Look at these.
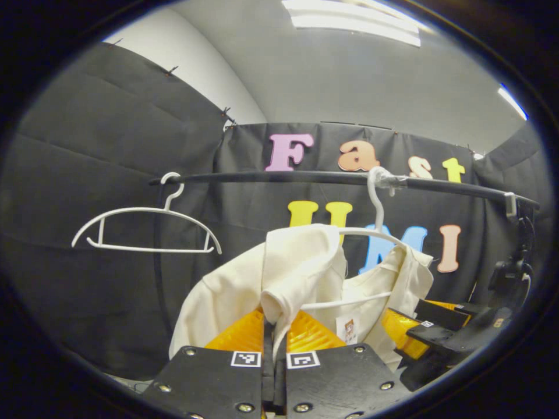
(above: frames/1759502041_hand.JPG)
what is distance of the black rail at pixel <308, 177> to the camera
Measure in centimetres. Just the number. 27.3
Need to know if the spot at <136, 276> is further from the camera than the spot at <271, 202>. No.
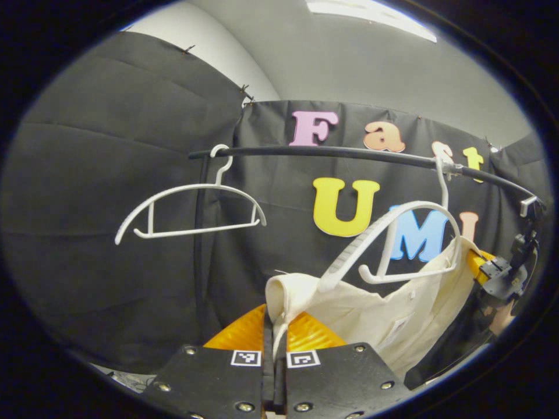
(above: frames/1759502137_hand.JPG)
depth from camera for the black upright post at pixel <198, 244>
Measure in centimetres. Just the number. 41.4
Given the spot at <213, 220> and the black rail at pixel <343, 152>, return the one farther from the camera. spot at <213, 220>
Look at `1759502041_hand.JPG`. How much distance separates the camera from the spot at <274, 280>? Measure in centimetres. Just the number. 14.2
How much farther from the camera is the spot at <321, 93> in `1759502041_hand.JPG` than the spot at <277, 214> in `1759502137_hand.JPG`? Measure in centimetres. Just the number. 101.6
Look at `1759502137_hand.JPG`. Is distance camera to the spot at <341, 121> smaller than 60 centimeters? No.
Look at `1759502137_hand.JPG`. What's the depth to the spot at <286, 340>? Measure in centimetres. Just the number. 8.4
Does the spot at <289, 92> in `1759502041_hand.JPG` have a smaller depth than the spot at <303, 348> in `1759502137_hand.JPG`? No.
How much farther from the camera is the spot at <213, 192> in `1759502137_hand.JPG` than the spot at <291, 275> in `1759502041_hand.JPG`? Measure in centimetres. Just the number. 90.7
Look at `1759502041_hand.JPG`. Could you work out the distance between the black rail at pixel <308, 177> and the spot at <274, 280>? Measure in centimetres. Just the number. 18.4
